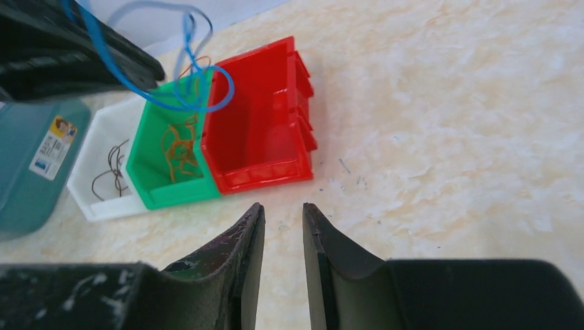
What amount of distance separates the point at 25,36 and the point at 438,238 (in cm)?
32.2

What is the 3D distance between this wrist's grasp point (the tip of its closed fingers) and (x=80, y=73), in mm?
132

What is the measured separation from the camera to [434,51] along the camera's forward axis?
372 mm

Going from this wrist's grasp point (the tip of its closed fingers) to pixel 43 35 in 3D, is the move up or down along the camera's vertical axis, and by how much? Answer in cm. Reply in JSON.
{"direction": "up", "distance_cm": 8.3}

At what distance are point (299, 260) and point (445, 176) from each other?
17.3cm

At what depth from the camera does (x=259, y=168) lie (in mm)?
341

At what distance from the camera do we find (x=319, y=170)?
361 millimetres

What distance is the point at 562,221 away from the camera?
24.2cm

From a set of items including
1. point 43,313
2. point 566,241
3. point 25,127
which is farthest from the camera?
point 25,127

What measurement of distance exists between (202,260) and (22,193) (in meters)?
0.609

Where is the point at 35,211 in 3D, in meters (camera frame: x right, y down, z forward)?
(-0.459, 0.079, 0.526)

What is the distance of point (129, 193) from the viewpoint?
1.591ft

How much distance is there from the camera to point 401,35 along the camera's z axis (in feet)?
1.335

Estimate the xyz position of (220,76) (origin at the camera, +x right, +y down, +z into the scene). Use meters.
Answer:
(-0.097, -0.123, 0.404)

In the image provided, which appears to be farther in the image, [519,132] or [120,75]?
[519,132]

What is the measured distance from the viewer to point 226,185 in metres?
0.357

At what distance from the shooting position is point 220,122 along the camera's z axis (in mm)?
378

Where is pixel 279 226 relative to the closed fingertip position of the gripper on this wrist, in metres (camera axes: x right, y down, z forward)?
(-0.010, 0.049, 0.199)

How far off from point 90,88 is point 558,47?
0.428m

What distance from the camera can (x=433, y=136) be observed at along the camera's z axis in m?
0.322

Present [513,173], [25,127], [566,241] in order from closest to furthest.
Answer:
[566,241], [513,173], [25,127]

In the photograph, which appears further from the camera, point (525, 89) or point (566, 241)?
point (525, 89)

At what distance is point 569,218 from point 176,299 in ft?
1.036

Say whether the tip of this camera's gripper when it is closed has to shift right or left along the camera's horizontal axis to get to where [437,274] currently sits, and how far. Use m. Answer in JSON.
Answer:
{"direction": "right", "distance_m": 0.020}

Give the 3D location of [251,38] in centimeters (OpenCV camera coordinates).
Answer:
(-7.5, -24.0, 55.2)

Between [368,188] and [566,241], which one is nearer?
[566,241]

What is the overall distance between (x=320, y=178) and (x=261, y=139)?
11.3 centimetres
